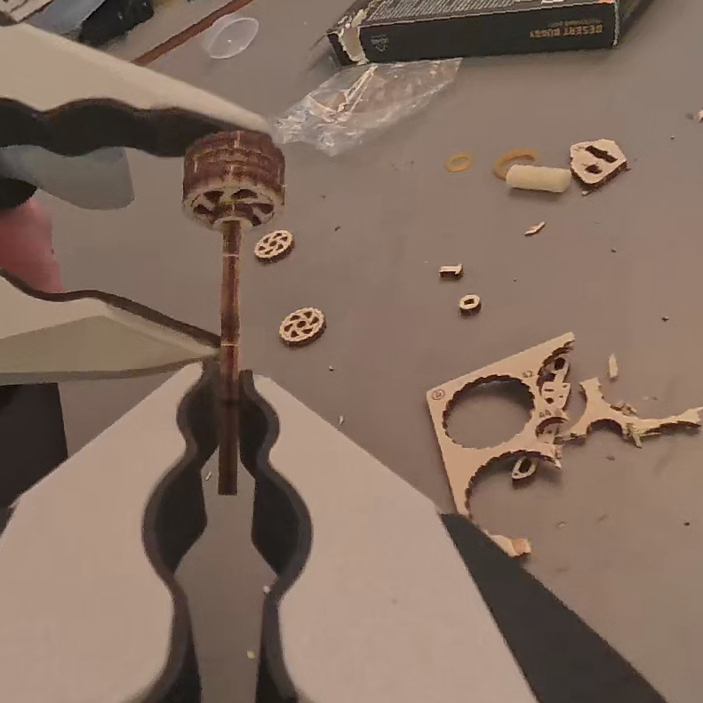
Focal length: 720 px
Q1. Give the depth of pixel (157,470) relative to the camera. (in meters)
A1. 0.097

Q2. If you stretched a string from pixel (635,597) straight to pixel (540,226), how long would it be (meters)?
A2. 0.176

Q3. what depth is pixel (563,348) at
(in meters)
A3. 0.274

